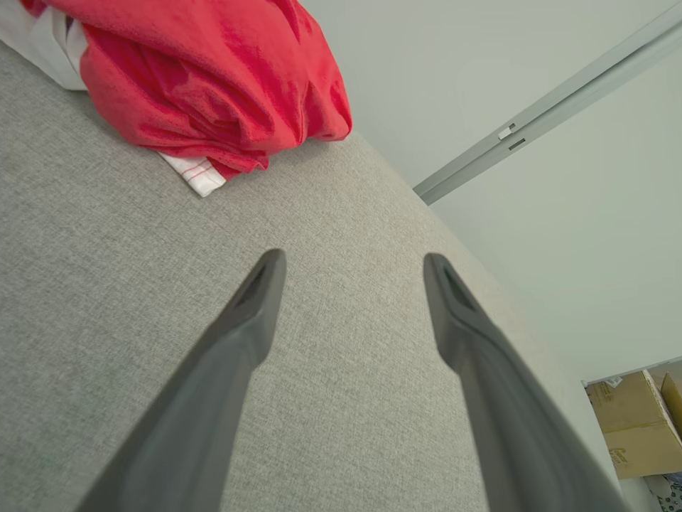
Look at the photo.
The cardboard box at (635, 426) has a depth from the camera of 1.00 m.
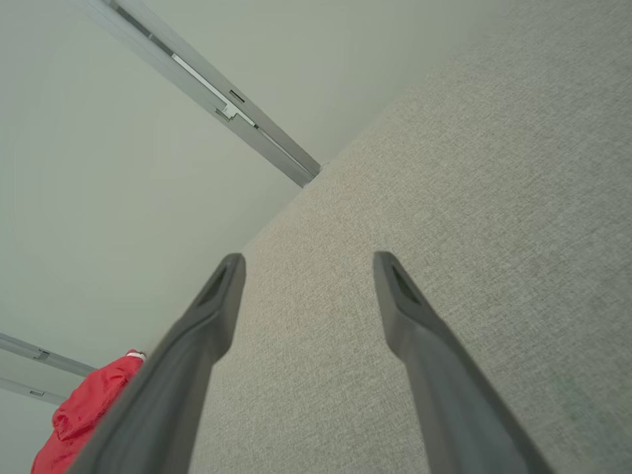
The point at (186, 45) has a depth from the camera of 0.54 m.
